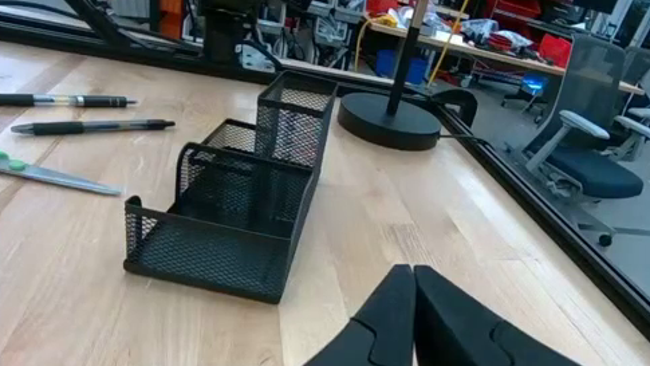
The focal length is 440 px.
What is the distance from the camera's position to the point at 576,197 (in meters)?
2.013

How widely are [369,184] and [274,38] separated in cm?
187.6

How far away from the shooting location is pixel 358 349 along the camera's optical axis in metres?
0.062

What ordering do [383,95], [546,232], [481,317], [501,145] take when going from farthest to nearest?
[501,145] > [383,95] > [546,232] > [481,317]

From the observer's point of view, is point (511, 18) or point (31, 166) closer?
point (31, 166)

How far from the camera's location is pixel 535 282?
0.367 metres

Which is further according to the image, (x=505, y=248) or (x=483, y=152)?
(x=483, y=152)

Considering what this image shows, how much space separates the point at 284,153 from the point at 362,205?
3.74 inches

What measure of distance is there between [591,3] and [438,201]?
4311 millimetres

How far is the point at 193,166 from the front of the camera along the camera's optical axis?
0.360 m

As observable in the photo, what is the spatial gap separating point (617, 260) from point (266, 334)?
7.854 feet

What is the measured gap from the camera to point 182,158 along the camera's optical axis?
13.74 inches

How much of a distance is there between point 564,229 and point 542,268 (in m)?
0.072

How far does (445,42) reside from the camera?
2250 mm

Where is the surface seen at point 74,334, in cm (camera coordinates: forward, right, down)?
(24.5, -13.6, 8.3)

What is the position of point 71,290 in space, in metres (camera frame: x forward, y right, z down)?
(0.272, -0.152, 0.065)

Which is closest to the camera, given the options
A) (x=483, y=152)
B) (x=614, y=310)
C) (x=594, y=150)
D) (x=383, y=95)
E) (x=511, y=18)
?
(x=614, y=310)

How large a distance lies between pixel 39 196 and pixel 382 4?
7.889 ft

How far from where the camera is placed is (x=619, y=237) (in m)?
2.303

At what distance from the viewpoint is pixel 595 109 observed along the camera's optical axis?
7.066ft

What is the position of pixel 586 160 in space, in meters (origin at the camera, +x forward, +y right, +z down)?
(2.045, 1.304, -0.116)

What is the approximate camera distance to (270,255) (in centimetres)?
32.7

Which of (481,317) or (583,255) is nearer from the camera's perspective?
(481,317)
